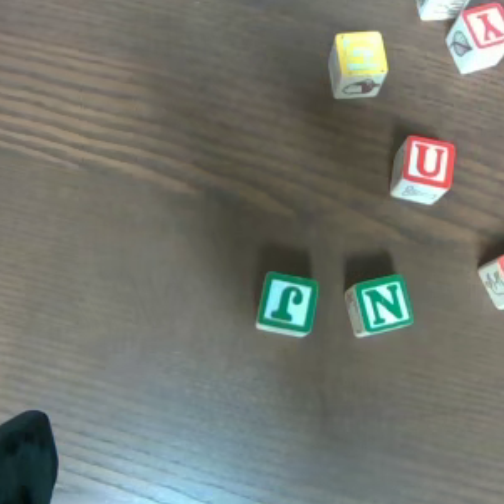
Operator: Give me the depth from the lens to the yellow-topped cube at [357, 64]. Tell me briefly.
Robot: Approximately 13.4 inches.
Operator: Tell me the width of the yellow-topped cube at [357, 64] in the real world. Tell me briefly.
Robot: Maybe 1.4 inches.
